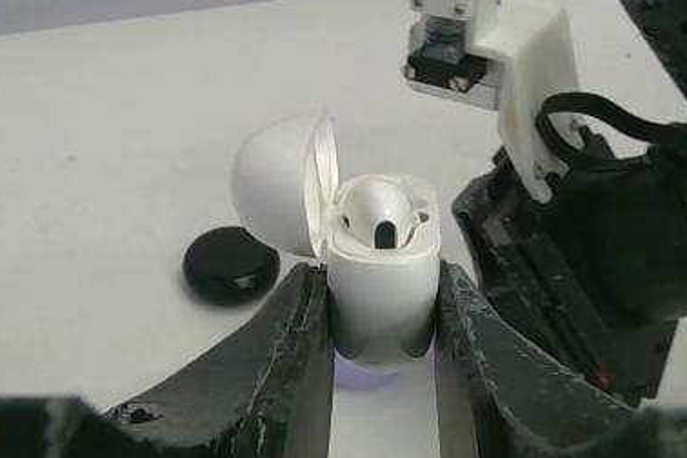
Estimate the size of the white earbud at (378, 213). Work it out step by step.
Real size ≈ 1.4 cm
Endpoints: (340, 213), (417, 213)
Apparent size = 417 − 340 = 77 px
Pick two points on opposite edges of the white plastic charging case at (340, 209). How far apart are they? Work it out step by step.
Real size ≈ 4.7 cm
Endpoints: (276, 124), (432, 330)
Apparent size = √((432 − 276)² + (330 − 124)²) = 258 px
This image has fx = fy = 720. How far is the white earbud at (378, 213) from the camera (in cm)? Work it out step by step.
Distance = focal length × real size ÷ apparent size = 720 × 1.4 ÷ 77 = 13.1 cm
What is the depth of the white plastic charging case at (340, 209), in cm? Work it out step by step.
Distance = focal length × real size ÷ apparent size = 720 × 4.7 ÷ 258 = 13.1 cm
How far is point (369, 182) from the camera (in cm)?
13.0
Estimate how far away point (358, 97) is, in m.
0.530
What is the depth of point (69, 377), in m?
0.317
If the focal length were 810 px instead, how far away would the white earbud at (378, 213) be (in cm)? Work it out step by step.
Distance = focal length × real size ÷ apparent size = 810 × 1.4 ÷ 77 = 14.7 cm
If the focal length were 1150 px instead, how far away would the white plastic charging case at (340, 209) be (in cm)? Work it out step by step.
Distance = focal length × real size ÷ apparent size = 1150 × 4.7 ÷ 258 = 20.9 cm
